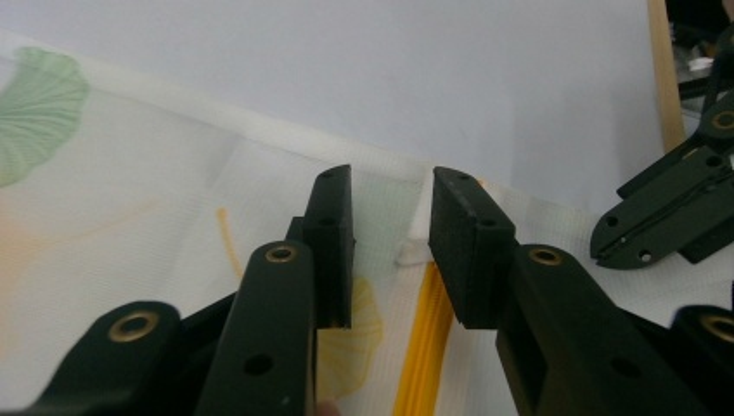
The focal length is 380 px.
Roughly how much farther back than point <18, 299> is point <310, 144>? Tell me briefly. Along the optical axis, point <310, 144> is offset behind point <18, 299> by 1.4 in.
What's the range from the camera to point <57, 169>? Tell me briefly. Looking through the camera, point <57, 169> is about 4.6 in away.
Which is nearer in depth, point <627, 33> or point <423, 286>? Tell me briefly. Of the two, point <627, 33> and point <423, 286>, the one nearest the camera is point <423, 286>.
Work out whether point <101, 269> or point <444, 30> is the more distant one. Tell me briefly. Measured from the camera, the farther of point <101, 269> and point <444, 30> is point <444, 30>.
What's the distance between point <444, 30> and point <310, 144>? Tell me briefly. distance from point <444, 30> to point <310, 144> is roughly 3.6 in
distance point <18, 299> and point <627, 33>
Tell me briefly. The distance separating point <18, 299> and point <627, 33> is roughly 11.0 in.
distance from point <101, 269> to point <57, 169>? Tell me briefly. As the crow flies, point <101, 269> to point <57, 169> is 1.5 in.
